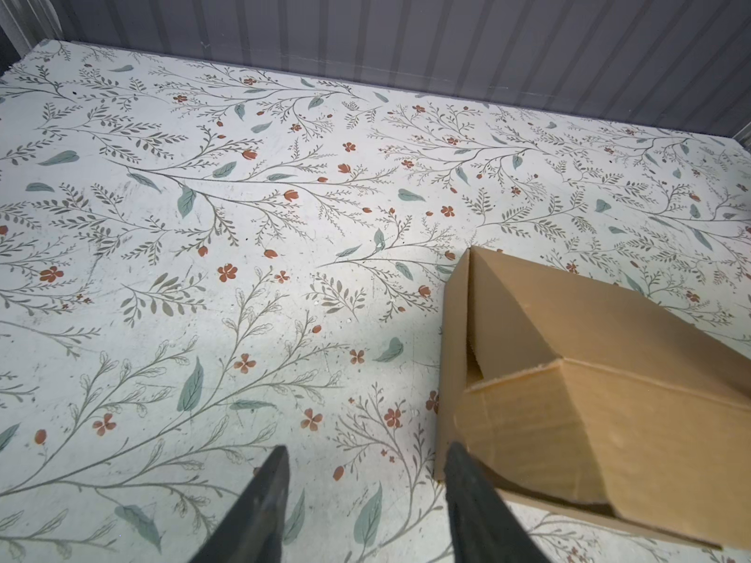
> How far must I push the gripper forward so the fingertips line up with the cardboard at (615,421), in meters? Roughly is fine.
about 0.01 meters
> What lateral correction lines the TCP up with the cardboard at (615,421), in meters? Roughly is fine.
right 0.08 meters
